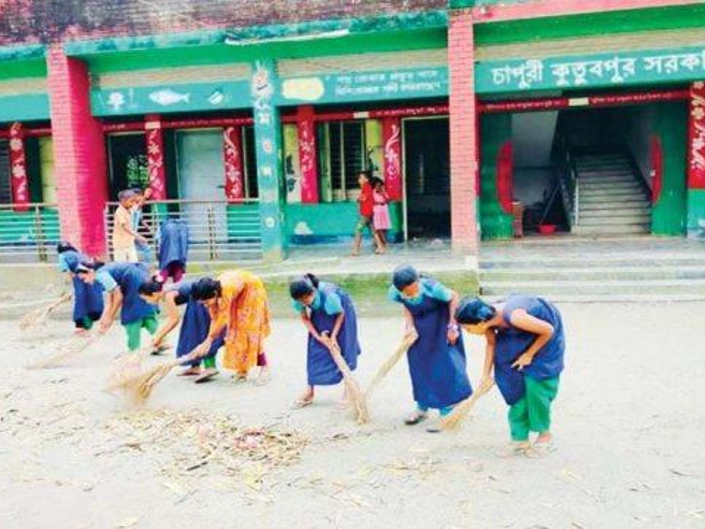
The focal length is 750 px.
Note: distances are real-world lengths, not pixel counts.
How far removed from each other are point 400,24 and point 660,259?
4.77 meters

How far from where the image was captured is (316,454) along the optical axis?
4789 mm

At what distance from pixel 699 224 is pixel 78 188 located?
10.1 m

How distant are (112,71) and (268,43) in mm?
2725

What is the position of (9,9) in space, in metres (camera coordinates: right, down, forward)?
(-5.36, -3.98, 11.73)

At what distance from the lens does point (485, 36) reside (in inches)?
417

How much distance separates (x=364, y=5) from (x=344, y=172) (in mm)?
3666

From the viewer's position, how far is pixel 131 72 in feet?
38.8

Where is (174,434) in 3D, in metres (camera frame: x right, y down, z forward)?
(-1.25, 1.19, 5.27)

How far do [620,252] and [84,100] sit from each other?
28.1ft

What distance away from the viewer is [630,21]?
10124 millimetres

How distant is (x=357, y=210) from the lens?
44.1 feet

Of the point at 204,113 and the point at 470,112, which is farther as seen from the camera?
the point at 204,113

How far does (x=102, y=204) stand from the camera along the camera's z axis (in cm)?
1247

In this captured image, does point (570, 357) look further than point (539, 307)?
Yes

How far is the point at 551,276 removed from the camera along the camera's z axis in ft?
32.9

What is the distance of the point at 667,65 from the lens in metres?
10.1

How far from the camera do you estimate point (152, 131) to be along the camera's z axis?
13860 millimetres

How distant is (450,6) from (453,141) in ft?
6.01

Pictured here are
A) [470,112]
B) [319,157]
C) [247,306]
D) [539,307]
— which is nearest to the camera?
[539,307]

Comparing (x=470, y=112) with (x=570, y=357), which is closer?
(x=570, y=357)

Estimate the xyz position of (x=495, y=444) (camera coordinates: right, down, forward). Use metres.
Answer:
(0.91, 1.15, 4.80)

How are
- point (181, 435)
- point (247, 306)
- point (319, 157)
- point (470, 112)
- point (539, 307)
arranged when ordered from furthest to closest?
point (319, 157) > point (470, 112) > point (247, 306) > point (181, 435) > point (539, 307)
